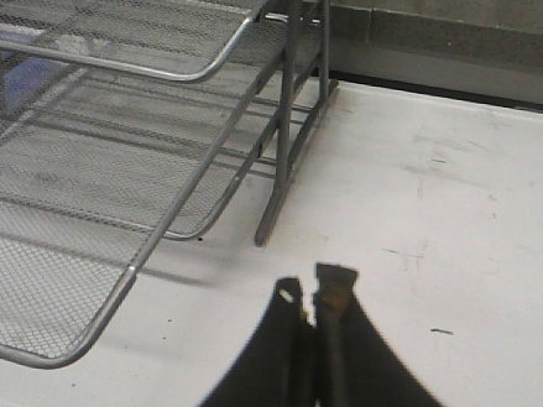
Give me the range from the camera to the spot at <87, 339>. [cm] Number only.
31.2
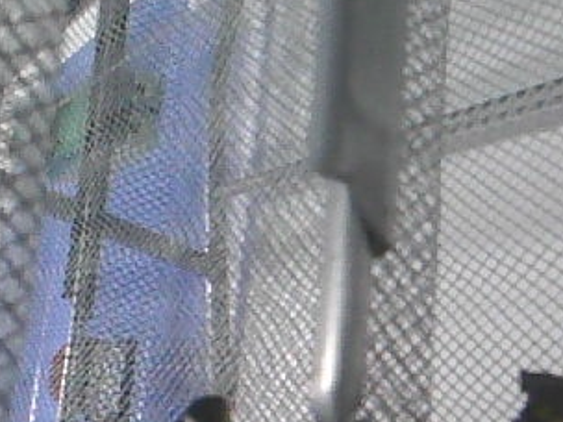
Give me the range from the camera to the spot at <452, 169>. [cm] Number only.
28.2
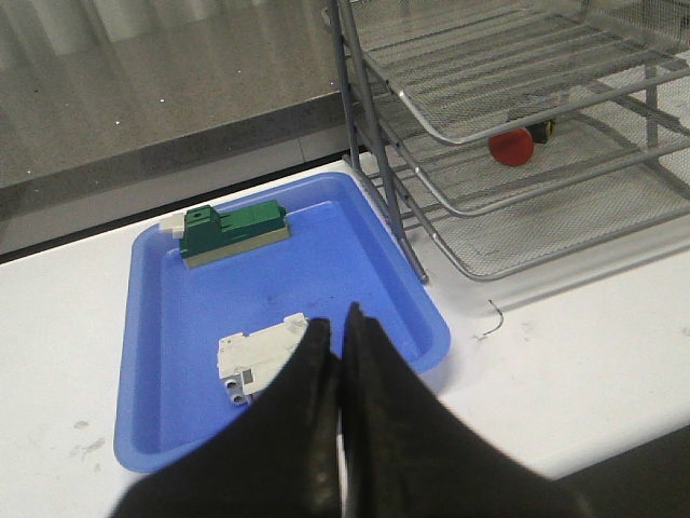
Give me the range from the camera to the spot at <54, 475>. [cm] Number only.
40.3
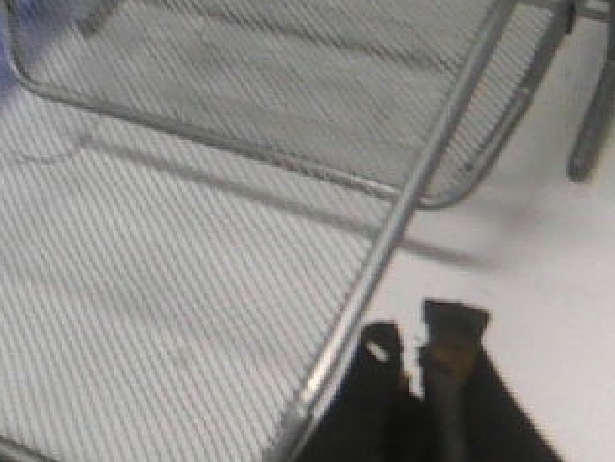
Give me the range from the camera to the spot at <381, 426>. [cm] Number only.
8.9
